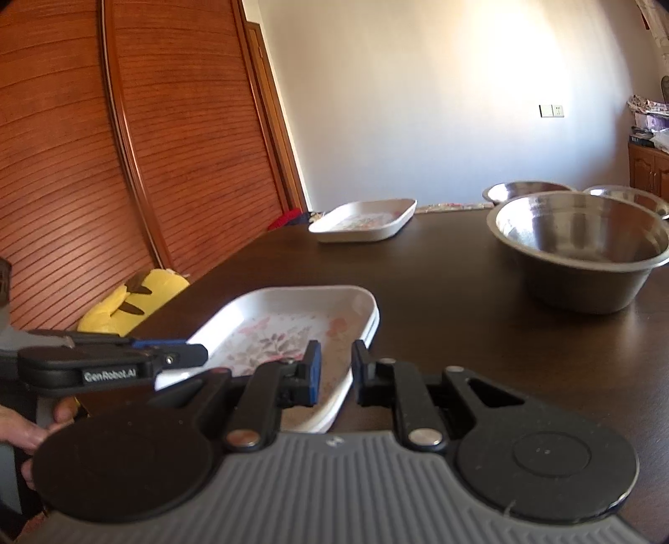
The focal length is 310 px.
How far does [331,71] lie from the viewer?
1.97 metres

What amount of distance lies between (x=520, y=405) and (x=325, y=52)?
251.0 centimetres

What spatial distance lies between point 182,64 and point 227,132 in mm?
358

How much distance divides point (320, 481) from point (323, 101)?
97.49 inches

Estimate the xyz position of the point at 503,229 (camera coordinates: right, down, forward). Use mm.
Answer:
(141, -38, 234)

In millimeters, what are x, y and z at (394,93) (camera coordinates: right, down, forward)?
(408, -1259, 1876)

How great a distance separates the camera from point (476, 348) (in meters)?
0.19

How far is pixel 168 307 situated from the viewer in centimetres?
39.3

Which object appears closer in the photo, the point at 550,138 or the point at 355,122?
the point at 550,138

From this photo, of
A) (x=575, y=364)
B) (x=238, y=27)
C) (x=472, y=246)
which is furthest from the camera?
(x=238, y=27)

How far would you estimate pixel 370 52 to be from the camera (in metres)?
1.78

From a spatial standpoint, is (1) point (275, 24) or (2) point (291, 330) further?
(1) point (275, 24)

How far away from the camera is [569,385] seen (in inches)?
5.34

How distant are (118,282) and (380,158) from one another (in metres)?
1.91

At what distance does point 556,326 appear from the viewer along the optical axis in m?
0.18

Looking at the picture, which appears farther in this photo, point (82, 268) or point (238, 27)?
point (238, 27)

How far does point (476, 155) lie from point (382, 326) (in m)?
2.03

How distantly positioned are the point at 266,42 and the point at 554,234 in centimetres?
271.8

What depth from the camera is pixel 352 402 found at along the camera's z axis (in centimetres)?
17.3

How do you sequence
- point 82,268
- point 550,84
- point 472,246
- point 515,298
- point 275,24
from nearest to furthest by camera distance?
point 515,298 < point 472,246 < point 82,268 < point 550,84 < point 275,24

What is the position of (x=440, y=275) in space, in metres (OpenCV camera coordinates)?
(0.103, 0.001, 0.295)

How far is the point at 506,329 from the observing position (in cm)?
20.0

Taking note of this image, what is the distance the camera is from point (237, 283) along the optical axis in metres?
0.41
